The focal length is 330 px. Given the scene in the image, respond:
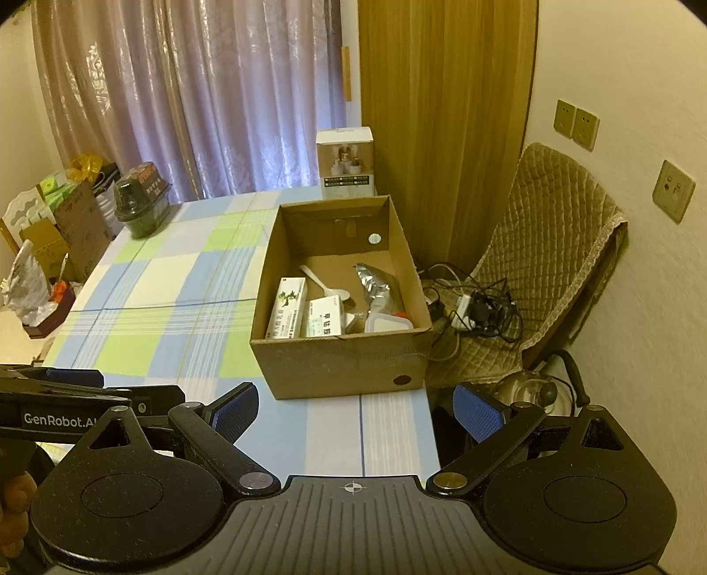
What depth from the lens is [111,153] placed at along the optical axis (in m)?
1.412

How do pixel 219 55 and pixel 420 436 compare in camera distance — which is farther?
pixel 219 55

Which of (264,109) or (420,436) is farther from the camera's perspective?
(264,109)

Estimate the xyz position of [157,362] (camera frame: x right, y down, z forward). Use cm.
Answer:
(-34.3, 9.9, 50.8)

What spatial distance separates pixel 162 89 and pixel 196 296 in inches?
55.03

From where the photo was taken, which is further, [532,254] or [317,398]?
[532,254]

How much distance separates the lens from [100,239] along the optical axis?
133.5 centimetres

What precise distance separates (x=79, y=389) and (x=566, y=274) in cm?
81.8

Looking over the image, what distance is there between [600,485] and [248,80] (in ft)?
6.002

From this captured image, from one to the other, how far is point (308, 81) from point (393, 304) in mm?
1421

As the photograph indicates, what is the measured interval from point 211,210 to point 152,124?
41.87 inches

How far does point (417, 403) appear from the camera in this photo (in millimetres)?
442

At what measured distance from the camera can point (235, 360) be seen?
511mm

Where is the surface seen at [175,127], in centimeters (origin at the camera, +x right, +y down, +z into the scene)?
(-92.8, -94.5, 137.9)

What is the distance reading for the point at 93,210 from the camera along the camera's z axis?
1.269 m

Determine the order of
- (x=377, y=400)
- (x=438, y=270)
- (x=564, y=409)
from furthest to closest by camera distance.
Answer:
(x=438, y=270) → (x=564, y=409) → (x=377, y=400)

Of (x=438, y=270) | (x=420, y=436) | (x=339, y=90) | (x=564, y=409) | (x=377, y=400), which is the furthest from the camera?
(x=339, y=90)

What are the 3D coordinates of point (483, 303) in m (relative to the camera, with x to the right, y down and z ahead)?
(0.390, -0.009, 0.931)

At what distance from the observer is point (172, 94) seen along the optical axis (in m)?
1.244

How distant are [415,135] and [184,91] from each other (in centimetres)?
127.6

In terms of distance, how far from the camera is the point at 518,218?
84.1 centimetres

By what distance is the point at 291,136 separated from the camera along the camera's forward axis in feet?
5.165

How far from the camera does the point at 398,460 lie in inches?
15.20
